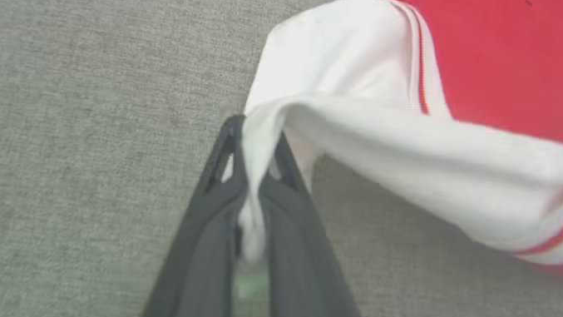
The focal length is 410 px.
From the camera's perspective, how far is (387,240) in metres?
0.158

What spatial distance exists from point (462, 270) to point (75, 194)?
0.142m

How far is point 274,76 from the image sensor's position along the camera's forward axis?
16.0 centimetres

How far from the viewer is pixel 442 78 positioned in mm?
193

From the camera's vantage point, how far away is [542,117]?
20.1cm

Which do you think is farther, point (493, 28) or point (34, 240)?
point (493, 28)

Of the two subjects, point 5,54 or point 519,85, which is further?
point 519,85

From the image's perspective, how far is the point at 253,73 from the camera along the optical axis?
0.563 feet

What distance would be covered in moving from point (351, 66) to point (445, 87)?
6.0cm

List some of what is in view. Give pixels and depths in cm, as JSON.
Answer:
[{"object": "white sleeve", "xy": [339, 52], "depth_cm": 16.1}]

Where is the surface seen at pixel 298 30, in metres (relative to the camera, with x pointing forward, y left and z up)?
(0.170, -0.007, 0.055)

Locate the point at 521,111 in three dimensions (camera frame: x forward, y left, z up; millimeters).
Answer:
(199, -117, 23)

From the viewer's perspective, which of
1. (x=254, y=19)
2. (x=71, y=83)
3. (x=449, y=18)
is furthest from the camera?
(x=449, y=18)

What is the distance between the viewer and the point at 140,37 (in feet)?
0.547

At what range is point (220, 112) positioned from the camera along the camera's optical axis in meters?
0.161

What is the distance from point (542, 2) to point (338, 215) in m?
0.207

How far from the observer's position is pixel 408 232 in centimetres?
16.1

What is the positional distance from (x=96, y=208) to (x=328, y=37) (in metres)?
0.109
